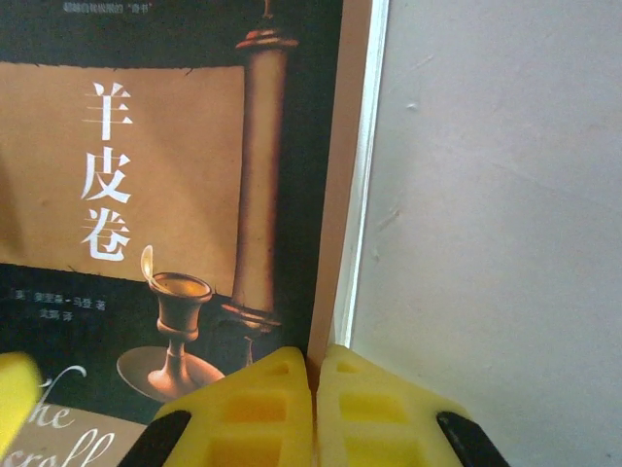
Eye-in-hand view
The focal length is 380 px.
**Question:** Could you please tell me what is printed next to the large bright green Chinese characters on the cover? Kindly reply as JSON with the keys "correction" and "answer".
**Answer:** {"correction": "The large Chinese characters are white, not green.", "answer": "A rolled scroll is printed to their right."}

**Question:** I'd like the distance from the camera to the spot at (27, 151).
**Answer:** Approximately 10.1 centimetres.

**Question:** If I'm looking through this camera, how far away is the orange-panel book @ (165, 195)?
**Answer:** Estimated at 9.4 centimetres.

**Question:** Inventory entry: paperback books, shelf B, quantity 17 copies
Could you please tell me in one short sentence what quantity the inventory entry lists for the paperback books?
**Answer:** The entry lists 17 copies.

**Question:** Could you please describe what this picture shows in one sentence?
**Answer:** A robot gripper with yellow fingers is positioned at the edge of a dark and brown book with Chinese characters and a scroll on its cover, beside a plain grey surface.

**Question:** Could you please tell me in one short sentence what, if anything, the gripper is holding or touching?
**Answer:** The closed yellow fingers are at the book's edge and may be touching it, but they don't clearly hold anything.

